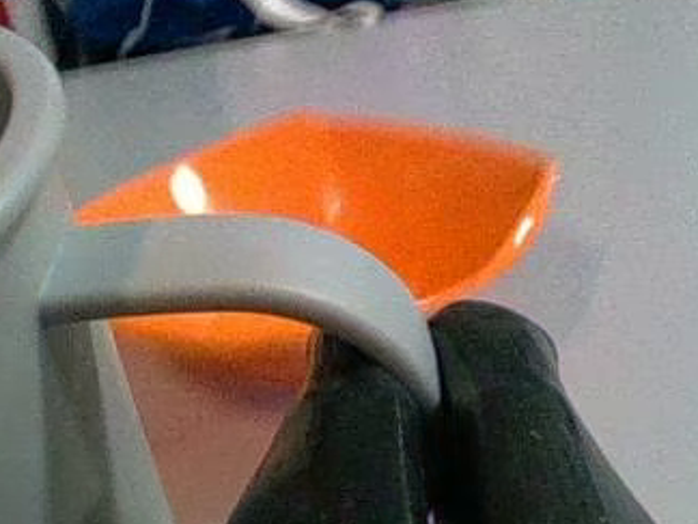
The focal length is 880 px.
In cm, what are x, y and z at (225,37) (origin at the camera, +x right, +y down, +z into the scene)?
(-12.6, -22.9, 90.1)

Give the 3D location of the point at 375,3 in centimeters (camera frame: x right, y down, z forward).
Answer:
(3.0, -28.0, 95.3)

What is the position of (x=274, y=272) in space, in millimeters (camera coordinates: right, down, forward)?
(-7, 1, 80)

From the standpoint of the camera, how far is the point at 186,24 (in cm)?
89.3

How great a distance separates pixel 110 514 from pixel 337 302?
36 mm

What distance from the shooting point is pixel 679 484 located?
262mm

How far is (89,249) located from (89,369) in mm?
13

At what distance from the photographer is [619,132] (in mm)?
511

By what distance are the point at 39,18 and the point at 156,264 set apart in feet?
2.936

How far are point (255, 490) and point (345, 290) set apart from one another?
0.020 m

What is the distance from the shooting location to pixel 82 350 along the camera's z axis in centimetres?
8.6

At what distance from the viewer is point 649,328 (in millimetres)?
337

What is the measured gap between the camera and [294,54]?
0.786m

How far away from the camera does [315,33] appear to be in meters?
0.828

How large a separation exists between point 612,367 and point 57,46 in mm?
769

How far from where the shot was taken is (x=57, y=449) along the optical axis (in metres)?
0.082

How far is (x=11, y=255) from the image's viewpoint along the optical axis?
0.073 meters
